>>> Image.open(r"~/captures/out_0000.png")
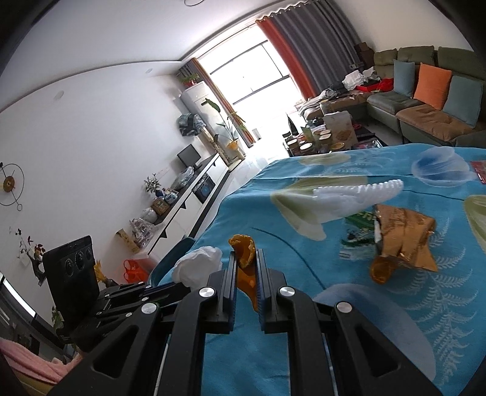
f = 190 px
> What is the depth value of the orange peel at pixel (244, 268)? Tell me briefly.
Estimated at 0.12 m.
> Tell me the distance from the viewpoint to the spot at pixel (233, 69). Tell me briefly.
Around 2.97 m.
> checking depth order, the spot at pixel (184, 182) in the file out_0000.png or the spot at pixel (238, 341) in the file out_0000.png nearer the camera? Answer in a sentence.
The spot at pixel (238, 341) in the file out_0000.png sits closer.
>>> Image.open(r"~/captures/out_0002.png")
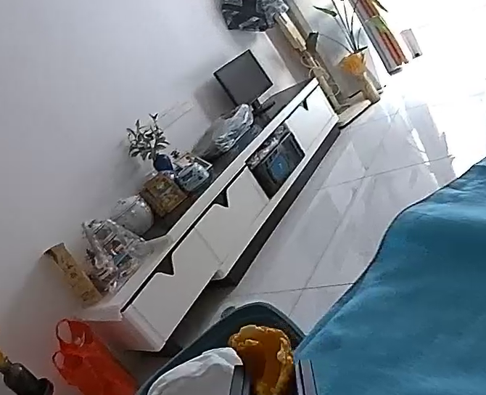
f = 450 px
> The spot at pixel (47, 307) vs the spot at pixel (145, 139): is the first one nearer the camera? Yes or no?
Yes
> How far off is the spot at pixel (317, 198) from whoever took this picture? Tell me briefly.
Approximately 2.28 m.
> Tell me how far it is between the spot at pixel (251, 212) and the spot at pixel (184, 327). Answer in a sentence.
I'd say 0.63 m.
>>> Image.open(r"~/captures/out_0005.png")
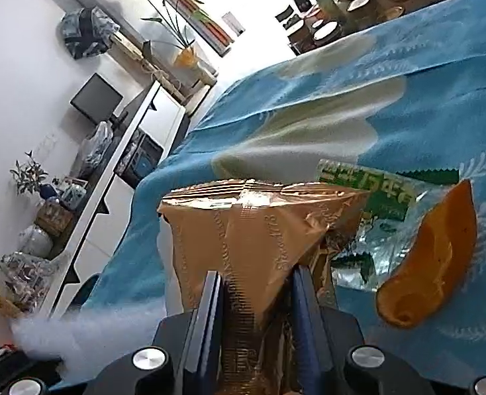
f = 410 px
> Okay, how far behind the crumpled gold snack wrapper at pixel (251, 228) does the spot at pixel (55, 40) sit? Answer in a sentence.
That's about 2.55 m.
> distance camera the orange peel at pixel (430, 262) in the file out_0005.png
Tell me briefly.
Around 0.14 m.
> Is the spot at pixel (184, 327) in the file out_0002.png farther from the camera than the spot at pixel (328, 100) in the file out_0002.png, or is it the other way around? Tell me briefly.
The spot at pixel (328, 100) in the file out_0002.png.
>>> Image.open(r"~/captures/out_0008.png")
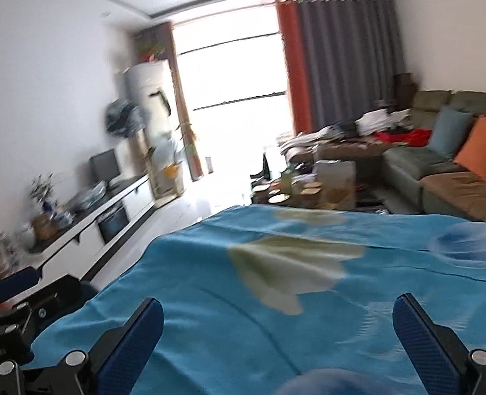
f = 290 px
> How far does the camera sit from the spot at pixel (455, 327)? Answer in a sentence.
The depth is 0.16 m.
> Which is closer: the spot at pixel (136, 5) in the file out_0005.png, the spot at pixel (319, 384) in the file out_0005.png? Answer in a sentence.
The spot at pixel (319, 384) in the file out_0005.png is in front.
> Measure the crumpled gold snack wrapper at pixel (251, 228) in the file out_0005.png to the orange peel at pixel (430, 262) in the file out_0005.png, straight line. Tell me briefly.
Somewhere around 0.07 m.
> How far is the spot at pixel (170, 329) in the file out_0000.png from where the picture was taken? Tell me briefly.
Depth: 0.07 m.
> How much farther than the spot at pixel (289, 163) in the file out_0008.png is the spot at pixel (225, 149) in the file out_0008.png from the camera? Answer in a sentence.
My estimate is 1.79 m.
